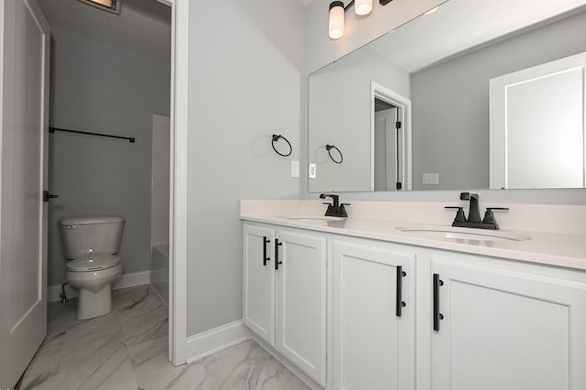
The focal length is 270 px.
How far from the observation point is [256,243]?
156cm

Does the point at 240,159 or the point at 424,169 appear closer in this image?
the point at 424,169

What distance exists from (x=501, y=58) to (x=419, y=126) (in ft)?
1.37

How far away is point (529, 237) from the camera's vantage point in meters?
0.89

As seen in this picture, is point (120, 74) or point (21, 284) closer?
point (21, 284)

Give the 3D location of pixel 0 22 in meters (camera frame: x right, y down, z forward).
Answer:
(-1.22, -0.72, 1.12)

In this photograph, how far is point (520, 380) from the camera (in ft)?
2.12

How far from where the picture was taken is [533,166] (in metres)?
1.04

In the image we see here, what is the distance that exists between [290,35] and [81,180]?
2228 millimetres

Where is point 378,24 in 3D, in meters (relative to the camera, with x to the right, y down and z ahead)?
(0.51, -1.01, 1.57)

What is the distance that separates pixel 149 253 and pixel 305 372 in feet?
7.30

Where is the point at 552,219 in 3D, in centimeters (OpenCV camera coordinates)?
(95, 9, 97)

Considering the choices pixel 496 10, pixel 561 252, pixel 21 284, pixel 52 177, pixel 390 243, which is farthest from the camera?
pixel 52 177

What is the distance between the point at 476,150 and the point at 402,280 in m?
0.76

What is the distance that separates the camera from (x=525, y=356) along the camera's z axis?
2.09 feet

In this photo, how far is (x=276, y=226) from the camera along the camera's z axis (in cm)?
141

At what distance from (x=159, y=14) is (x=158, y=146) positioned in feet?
4.01

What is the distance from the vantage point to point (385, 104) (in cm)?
155

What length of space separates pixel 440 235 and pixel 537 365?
1.83 ft

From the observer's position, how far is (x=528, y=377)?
63 cm

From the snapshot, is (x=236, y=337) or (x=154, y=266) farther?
(x=154, y=266)

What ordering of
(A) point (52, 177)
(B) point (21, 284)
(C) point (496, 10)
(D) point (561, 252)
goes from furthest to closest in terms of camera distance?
(A) point (52, 177)
(B) point (21, 284)
(C) point (496, 10)
(D) point (561, 252)

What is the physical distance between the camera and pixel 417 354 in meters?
0.83
